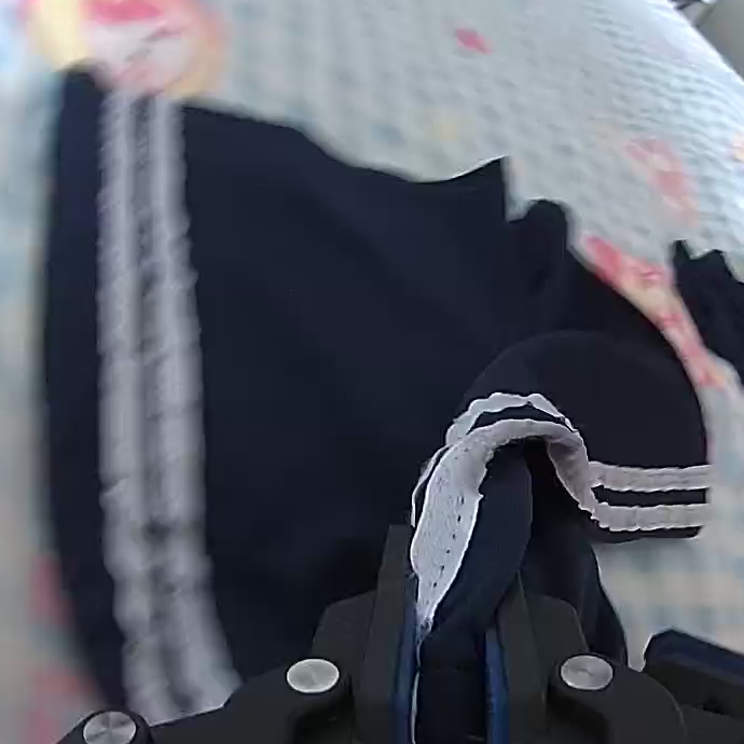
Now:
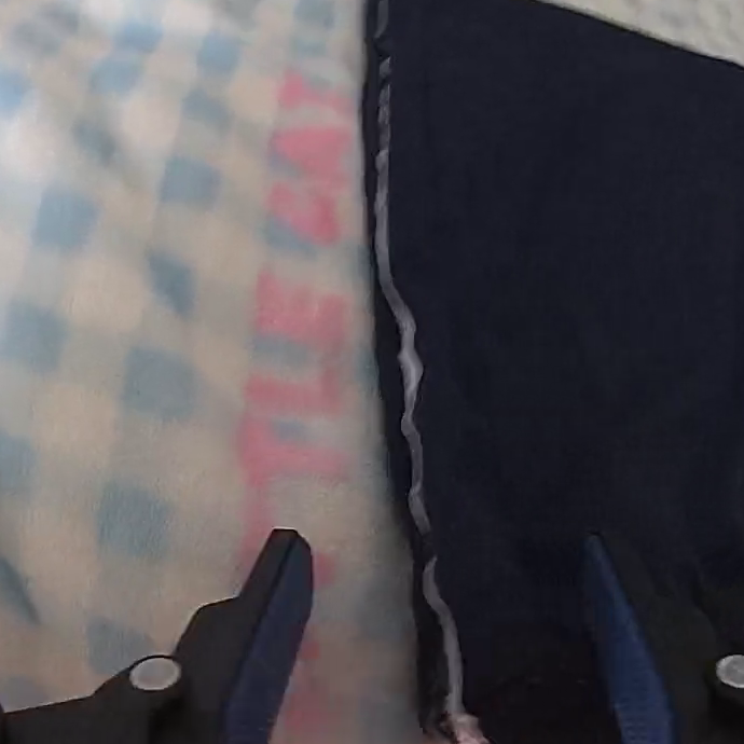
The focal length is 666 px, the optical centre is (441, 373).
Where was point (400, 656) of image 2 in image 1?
out of view
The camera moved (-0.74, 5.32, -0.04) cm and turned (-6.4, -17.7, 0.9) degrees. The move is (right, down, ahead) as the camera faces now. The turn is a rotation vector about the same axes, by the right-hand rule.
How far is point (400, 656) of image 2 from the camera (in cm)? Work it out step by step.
In image 1: out of view, so can't triangulate
Depth ≈ 13.6 cm
